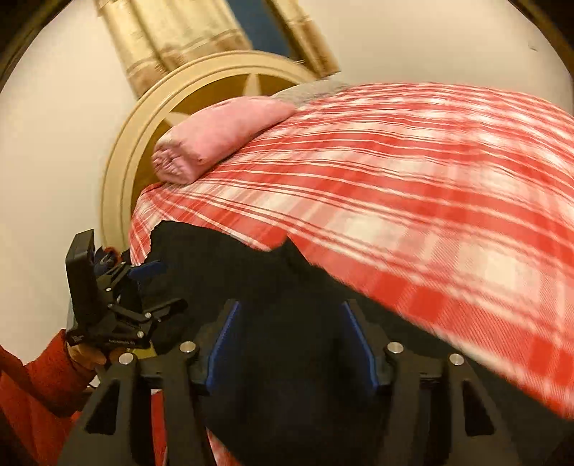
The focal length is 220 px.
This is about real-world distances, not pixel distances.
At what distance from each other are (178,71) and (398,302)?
1366 mm

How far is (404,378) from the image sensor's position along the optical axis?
56 millimetres

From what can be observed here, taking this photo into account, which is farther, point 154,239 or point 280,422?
point 154,239

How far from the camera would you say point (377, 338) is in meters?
0.081

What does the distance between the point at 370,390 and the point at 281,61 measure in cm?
176.8

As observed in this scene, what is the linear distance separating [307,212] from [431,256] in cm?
18.2

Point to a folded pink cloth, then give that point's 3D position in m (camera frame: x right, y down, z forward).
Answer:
(215, 136), at (-0.244, -0.368, 0.644)

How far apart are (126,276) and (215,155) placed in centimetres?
54.4

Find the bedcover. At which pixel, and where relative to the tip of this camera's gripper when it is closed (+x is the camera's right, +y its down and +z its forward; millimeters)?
[412, 186], offset (179, -124, 148)

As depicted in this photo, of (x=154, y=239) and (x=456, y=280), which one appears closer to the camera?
(x=456, y=280)

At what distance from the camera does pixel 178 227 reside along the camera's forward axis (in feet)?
1.189

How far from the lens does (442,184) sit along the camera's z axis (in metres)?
0.253

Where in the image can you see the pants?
(250, 272)

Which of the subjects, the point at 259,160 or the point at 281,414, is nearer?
the point at 281,414

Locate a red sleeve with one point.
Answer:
(39, 394)

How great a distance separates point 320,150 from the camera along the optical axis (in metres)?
0.473

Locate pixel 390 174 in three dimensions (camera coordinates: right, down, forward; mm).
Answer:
(164, -117, 318)

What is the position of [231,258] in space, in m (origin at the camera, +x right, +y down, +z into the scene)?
(-0.067, 0.015, 0.253)

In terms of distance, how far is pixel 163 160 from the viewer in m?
0.694

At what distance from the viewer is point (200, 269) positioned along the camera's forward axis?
26.3 centimetres

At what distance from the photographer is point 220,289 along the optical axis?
0.743 feet
